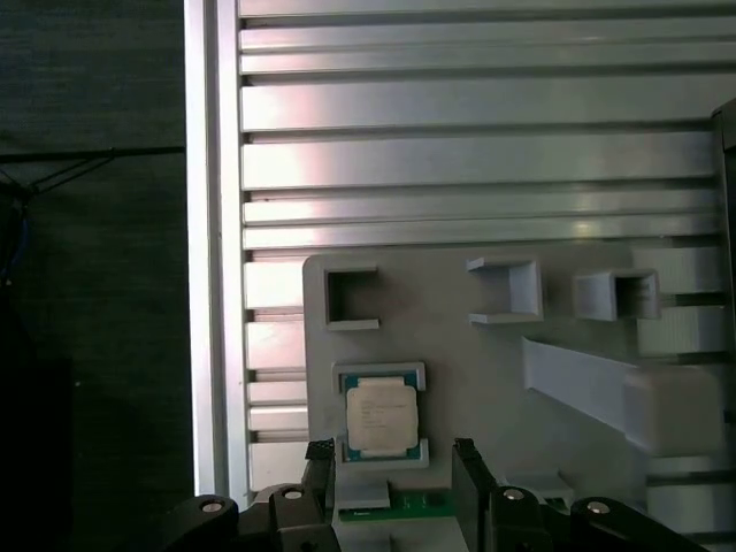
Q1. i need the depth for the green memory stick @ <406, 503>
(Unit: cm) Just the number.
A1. 27.7

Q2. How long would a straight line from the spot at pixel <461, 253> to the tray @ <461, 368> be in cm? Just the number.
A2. 7.5

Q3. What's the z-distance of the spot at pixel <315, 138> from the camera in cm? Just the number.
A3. 31.0

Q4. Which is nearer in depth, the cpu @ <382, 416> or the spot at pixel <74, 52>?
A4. cpu @ <382, 416>

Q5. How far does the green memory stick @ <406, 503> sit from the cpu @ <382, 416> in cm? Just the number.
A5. 5.5

